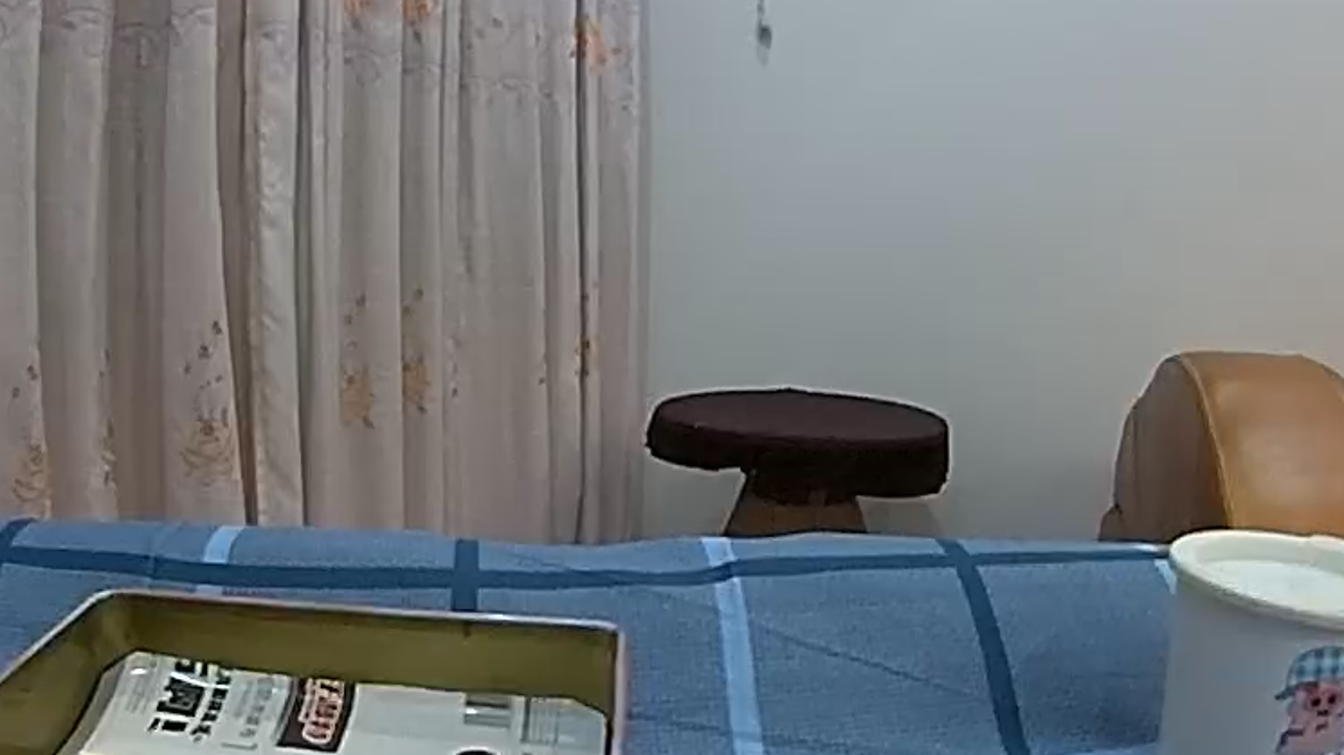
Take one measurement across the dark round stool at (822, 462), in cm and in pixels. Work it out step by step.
True span: about 56.3 cm
Opposite edges: (665, 462), (948, 462)
Span in the image = 948 - 665 = 283 px
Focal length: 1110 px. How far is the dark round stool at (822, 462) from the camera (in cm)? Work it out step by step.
Depth = focal length * true span / span in the image = 1110 * 56.3 / 283 = 220.8 cm
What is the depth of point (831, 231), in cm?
252.1
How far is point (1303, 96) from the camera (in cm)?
189.5
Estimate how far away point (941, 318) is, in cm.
244.7
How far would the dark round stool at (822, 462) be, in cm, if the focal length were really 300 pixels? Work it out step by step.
Depth = focal length * true span / span in the image = 300 * 56.3 / 283 = 59.7 cm
